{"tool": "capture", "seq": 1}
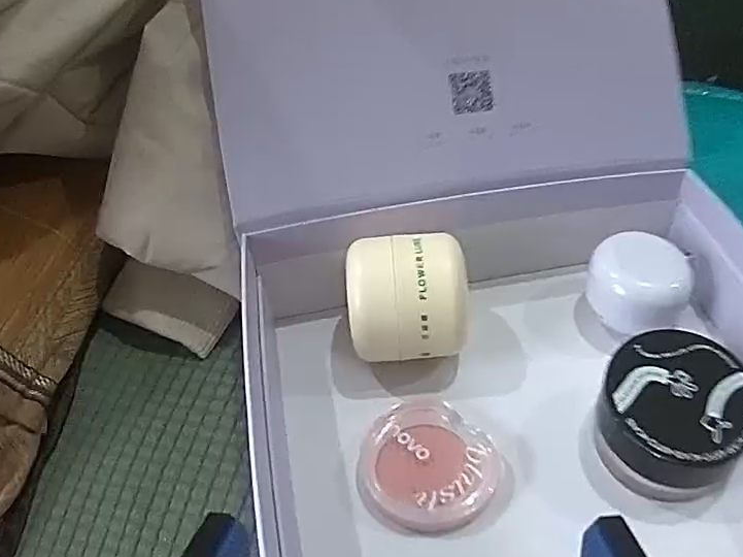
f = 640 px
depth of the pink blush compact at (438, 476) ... 23.0 cm.
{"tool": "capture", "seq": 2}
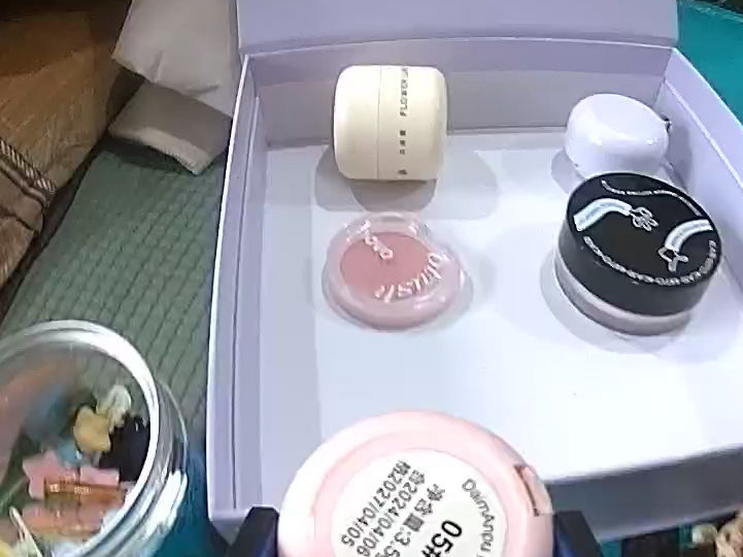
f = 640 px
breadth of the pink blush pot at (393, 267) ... 5.4 cm.
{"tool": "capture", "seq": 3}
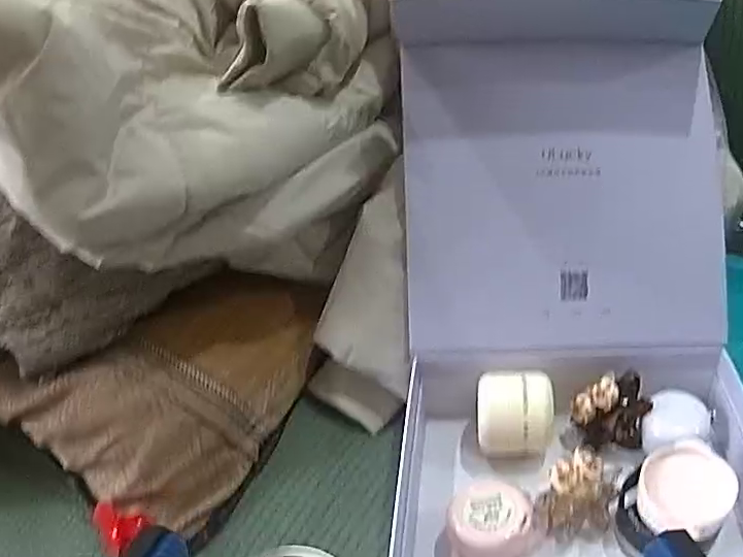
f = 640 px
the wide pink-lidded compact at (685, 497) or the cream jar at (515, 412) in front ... The wide pink-lidded compact.
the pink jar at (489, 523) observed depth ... 33.6 cm.
